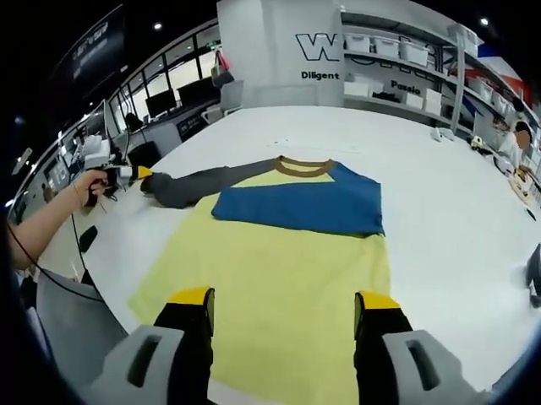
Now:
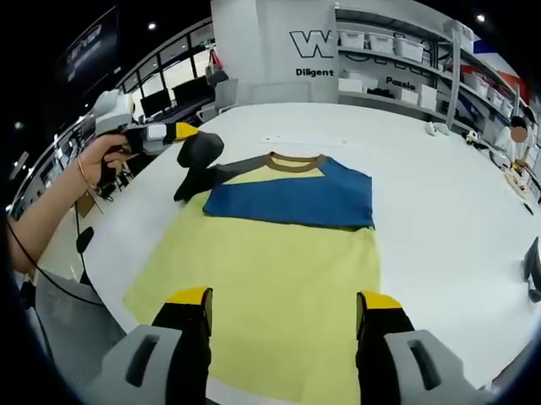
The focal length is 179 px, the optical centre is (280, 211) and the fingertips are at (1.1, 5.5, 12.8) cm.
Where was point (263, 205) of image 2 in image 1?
[273, 209]
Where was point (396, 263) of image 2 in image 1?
[405, 270]
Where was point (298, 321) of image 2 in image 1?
[306, 325]
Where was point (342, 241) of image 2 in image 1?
[352, 248]
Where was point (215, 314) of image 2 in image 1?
[218, 315]
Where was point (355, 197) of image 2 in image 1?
[365, 203]
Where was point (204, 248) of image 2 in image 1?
[213, 251]
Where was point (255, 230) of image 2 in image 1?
[264, 235]
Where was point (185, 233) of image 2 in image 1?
[193, 235]
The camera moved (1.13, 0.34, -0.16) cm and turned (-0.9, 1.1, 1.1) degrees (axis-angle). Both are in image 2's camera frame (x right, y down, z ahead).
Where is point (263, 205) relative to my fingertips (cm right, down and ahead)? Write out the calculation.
In image 1: (273, 209)
Lens distortion: small
With the camera's turn undone = (273, 209) rotated by (0.9, -1.1, -1.1) degrees = (269, 206)
Disparity in x = 269 - 263 = 6 px, too small to triangulate
Depth by eye ≈ 30.3 cm
Right of the camera = (x - centre x) × depth / focal length = (263 - 280) × 30.3 / 179 = -2.9 cm
Down from the camera = (y - centre y) × depth / focal length = (205 - 211) × 30.3 / 179 = -1.0 cm
From the fingertips = (right, down, depth) - fingertips = (-2.9, -1.0, 30.3) - (1.1, 5.5, 12.8) = (-4.0, -6.5, 17.5) cm
Between the fingers? no
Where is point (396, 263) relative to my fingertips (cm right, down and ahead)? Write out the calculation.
In image 1: (405, 270)
Lens distortion: too large to triangulate
Depth by eye ≈ 20.1 cm
Right of the camera ≈ 16.1 cm
Down from the camera ≈ 7.3 cm
From the fingertips = (right, down, depth) - fingertips = (16.1, 7.3, 20.1) - (1.1, 5.5, 12.8) = (15.0, 1.8, 7.3) cm
Between the fingers? no
